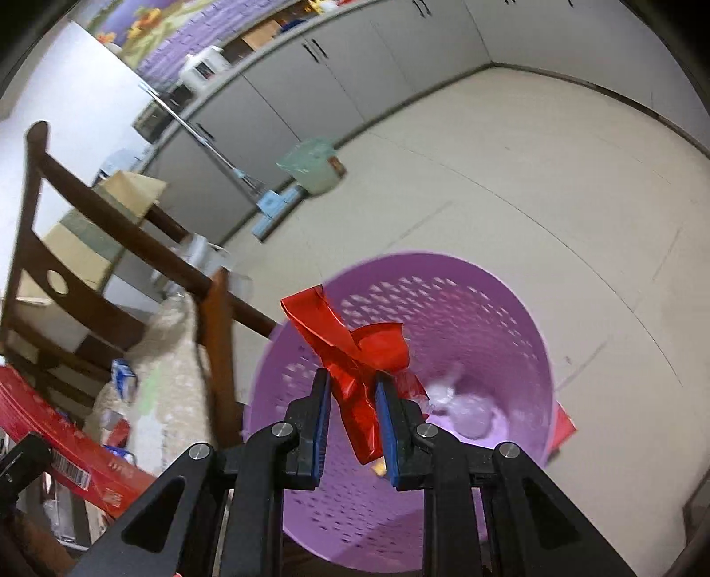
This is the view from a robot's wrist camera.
viewer distance to the spot at <529, 243> - 579 mm.
depth of the spot at <226, 206> - 1384 mm.
the spot at <551, 412> depth from viewpoint - 108 mm.
dist the spot at <226, 206> to the spot at <515, 308> - 1589 mm.
